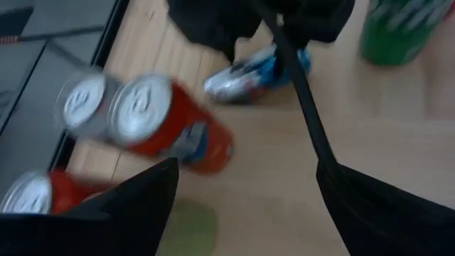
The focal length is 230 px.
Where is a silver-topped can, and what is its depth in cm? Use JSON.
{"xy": [87, 92], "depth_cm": 19.2}
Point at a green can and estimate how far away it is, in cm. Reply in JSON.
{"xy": [402, 21], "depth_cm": 20.4}
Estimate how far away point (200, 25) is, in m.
0.166
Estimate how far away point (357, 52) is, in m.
0.297
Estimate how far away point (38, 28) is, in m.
2.456
